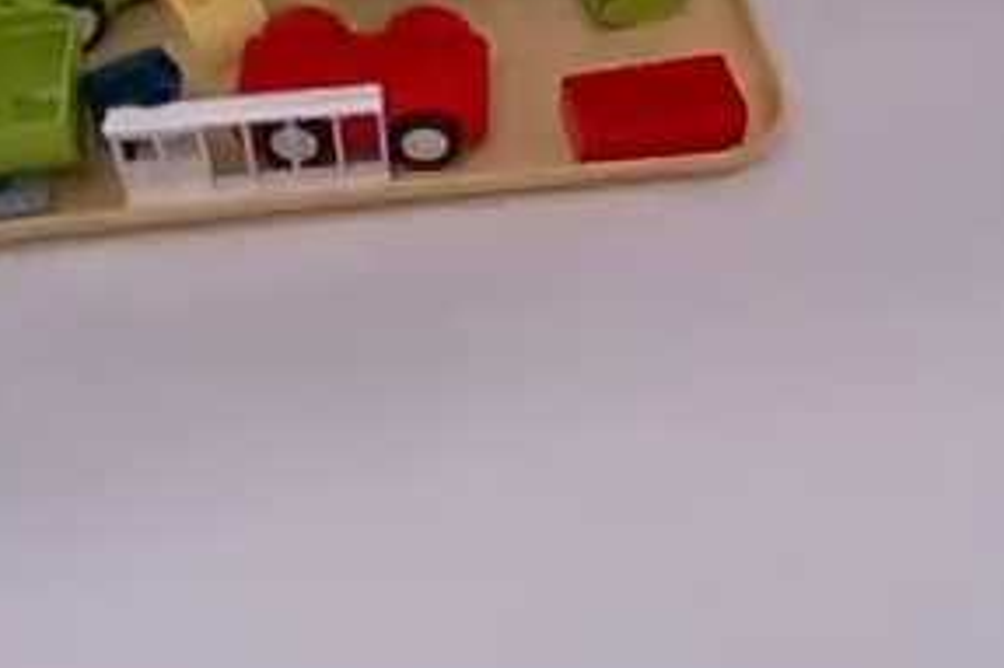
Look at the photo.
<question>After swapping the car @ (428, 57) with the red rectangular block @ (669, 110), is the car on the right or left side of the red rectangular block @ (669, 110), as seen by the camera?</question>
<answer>Right.</answer>
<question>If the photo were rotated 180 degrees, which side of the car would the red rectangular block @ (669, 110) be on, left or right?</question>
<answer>Left.</answer>
